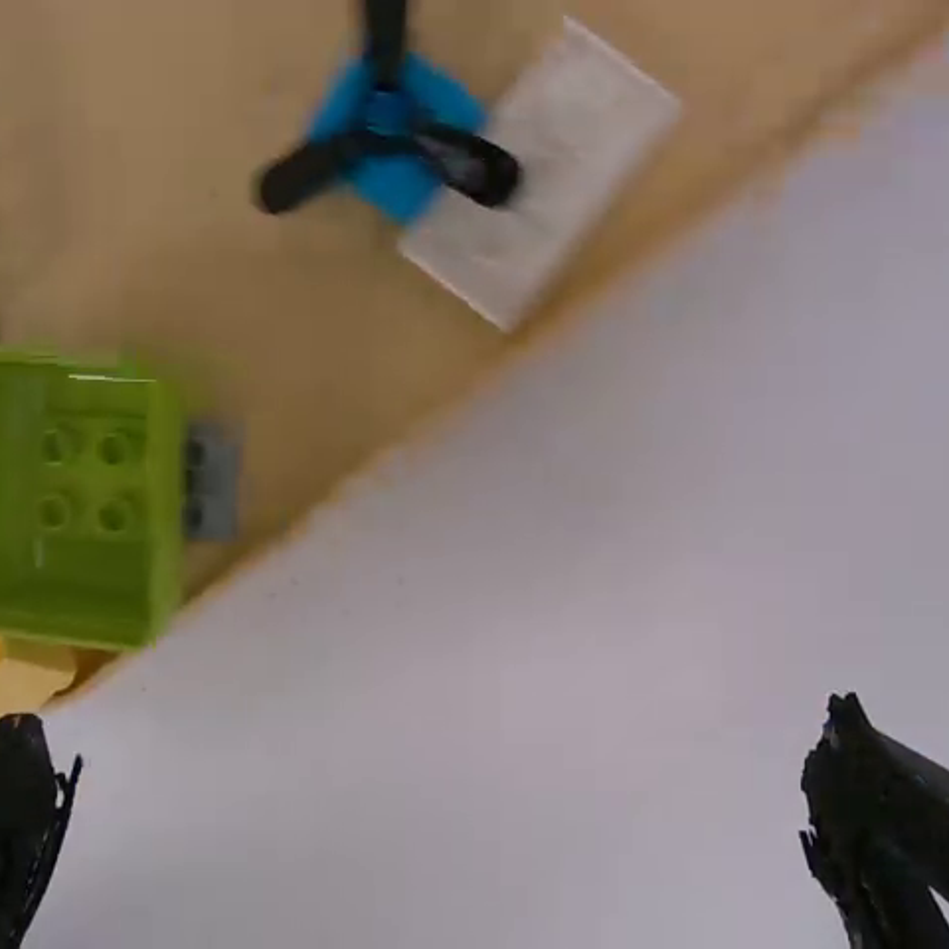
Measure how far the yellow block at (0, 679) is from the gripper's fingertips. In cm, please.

13.9

